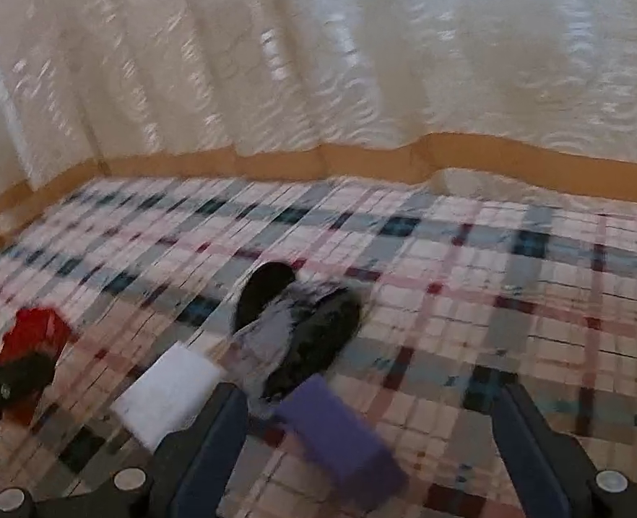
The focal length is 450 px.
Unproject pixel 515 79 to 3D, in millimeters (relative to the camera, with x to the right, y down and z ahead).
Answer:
(126, -119, 253)

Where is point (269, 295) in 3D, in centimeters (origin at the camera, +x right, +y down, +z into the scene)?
(-2.3, 1.7, 20.3)

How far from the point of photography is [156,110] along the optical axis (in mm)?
407

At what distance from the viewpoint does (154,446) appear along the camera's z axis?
0.155 m

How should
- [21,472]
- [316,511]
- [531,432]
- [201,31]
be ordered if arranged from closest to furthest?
1. [531,432]
2. [316,511]
3. [21,472]
4. [201,31]

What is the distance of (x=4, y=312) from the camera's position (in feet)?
1.014

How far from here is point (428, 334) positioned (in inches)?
8.05

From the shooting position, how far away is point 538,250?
0.773ft

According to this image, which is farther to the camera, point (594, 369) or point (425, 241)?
point (425, 241)

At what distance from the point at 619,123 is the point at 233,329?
0.832ft

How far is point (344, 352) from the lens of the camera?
208 millimetres

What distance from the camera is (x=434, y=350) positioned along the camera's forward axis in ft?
0.646

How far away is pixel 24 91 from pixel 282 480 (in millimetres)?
550

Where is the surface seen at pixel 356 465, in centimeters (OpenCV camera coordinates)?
(1.0, 6.1, 12.1)

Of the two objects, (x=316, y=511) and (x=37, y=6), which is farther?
(x=37, y=6)

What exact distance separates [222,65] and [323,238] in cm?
17.1

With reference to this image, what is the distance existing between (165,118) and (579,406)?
0.417m

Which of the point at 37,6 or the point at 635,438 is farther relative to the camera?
the point at 37,6

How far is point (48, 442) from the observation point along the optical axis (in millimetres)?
191

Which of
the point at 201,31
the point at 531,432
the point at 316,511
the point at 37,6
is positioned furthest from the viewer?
the point at 37,6

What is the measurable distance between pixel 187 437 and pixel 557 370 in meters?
0.156

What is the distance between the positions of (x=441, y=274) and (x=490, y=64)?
14.7 centimetres

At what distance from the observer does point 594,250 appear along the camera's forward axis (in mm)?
225
